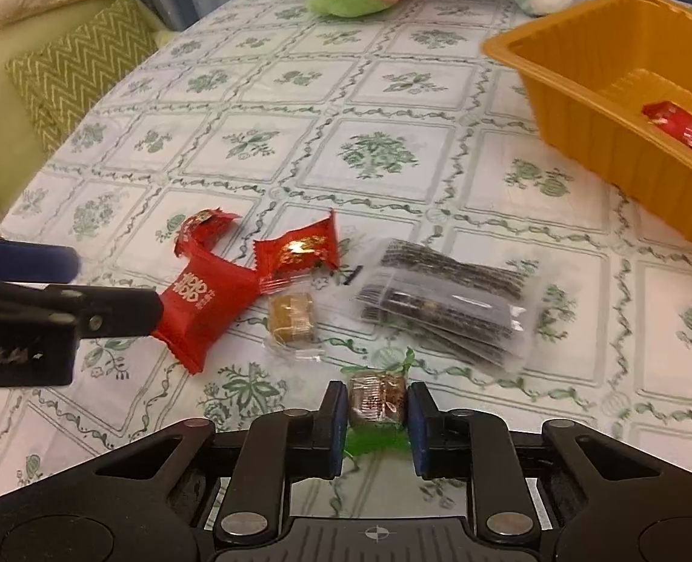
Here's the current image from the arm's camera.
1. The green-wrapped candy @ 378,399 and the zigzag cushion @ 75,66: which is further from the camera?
zigzag cushion
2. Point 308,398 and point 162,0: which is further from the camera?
point 162,0
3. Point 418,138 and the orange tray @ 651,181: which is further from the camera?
point 418,138
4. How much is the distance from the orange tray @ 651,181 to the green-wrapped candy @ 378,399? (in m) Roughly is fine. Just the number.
0.18
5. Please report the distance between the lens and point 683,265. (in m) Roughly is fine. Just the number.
0.19
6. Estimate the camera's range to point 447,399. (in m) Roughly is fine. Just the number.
0.18
